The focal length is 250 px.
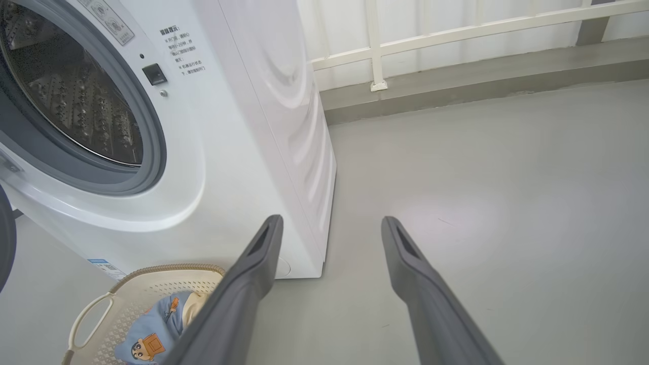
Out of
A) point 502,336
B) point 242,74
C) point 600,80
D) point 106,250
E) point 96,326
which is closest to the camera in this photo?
point 242,74

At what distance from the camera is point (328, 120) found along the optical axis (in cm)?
107.1

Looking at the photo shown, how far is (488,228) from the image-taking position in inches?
20.79

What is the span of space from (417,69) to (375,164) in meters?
0.648

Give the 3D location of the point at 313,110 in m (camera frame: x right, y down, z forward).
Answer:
(-0.029, -0.168, 0.602)

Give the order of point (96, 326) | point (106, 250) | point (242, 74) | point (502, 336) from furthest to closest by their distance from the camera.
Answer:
1. point (106, 250)
2. point (96, 326)
3. point (502, 336)
4. point (242, 74)

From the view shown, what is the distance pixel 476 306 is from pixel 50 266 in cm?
127.4

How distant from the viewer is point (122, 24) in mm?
257

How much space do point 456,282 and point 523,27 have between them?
959mm

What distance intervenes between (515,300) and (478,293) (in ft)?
0.183

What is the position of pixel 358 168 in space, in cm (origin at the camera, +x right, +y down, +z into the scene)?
(10.4, -3.9, 80.8)

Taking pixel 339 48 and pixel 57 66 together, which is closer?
pixel 57 66

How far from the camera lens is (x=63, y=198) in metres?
0.455

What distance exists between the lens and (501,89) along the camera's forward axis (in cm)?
91.4

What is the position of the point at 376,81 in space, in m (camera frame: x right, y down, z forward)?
(0.216, -0.418, 1.069)

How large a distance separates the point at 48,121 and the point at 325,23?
950mm

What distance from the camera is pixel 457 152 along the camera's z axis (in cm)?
74.4

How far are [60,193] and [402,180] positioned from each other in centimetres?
75.8

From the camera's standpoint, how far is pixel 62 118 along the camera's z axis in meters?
0.456

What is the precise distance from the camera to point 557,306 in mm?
389

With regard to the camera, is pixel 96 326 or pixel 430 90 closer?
pixel 96 326

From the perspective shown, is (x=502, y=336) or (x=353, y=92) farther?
(x=353, y=92)

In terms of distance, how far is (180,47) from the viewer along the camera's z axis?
258mm
